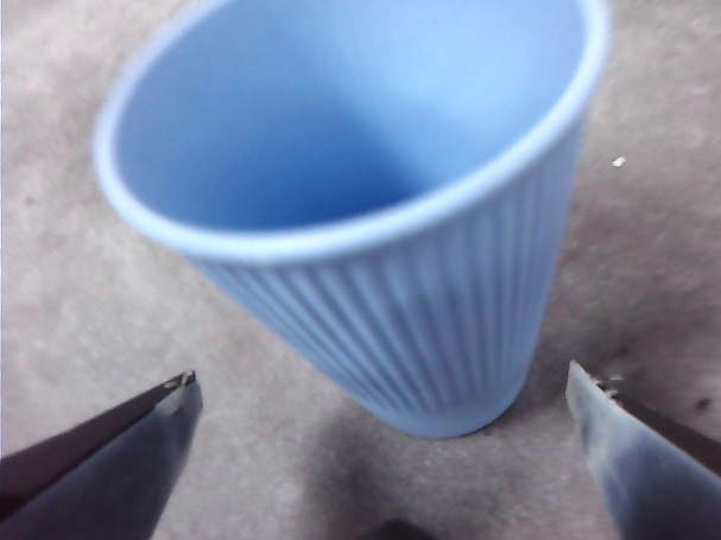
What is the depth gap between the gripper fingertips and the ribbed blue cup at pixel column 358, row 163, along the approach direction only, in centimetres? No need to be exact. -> About 3 cm
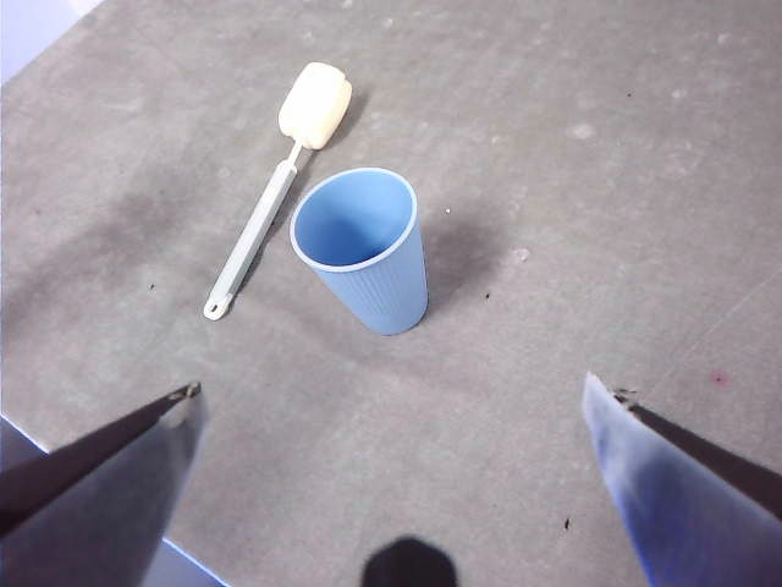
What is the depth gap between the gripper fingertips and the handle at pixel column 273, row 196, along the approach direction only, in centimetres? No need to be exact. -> About 39 cm
